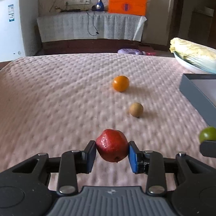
| far object the brown fruit at (136, 110) vs the surface at (55, 25) | The surface at (55, 25). |
| far object the surface at (81, 70) vs the pink cloth at (42, 108) | The surface at (81, 70). |
| far object the orange at (121, 83) vs the red fruit at (112, 148) | The orange. |
| far object the surface at (192, 2) vs the surface at (31, 4) | The surface at (192, 2). |
| far object the surface at (69, 165) vs the surface at (117, 215) | The surface at (69, 165). |
| depth to the surface at (107, 141) | 0.146 metres. |
